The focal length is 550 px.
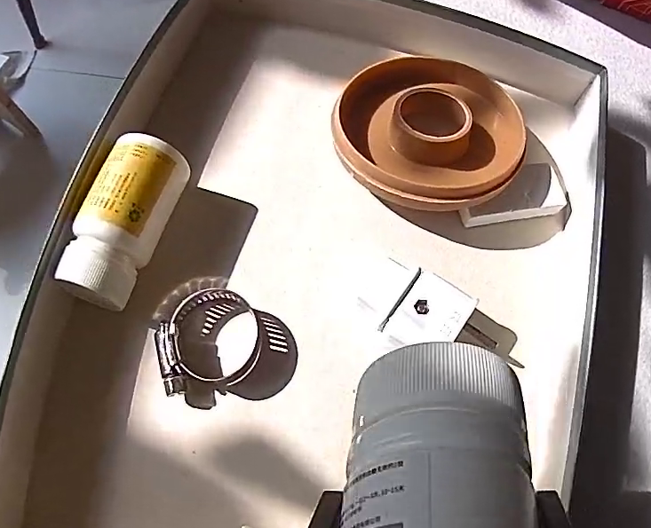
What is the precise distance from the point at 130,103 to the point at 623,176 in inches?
9.59

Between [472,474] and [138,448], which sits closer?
[472,474]

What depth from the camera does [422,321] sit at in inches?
7.77

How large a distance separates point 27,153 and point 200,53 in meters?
0.759

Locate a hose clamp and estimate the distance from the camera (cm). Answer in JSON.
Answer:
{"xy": [208, 347], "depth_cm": 20.6}

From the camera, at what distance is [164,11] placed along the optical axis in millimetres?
975

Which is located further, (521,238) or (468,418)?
(521,238)

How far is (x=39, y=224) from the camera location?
2.632 ft

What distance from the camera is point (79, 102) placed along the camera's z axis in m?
0.890

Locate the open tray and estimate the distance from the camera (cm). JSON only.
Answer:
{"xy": [588, 261], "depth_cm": 20.2}

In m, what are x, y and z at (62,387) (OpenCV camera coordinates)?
(-0.108, 0.044, 0.199)

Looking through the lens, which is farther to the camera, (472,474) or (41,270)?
(41,270)

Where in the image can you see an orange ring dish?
(429, 129)

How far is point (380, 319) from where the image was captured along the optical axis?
198mm

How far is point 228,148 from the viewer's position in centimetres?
23.9

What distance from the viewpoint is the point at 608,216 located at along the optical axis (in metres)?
0.247

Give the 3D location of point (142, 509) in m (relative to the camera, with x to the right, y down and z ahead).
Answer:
(-0.073, 0.088, 0.184)

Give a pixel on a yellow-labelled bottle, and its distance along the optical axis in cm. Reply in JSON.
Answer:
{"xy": [123, 217], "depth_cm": 19.0}

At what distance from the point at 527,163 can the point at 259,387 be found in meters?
0.160

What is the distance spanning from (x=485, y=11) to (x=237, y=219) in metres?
0.195

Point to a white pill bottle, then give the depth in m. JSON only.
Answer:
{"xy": [439, 510], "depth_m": 0.081}

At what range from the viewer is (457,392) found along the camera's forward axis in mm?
98
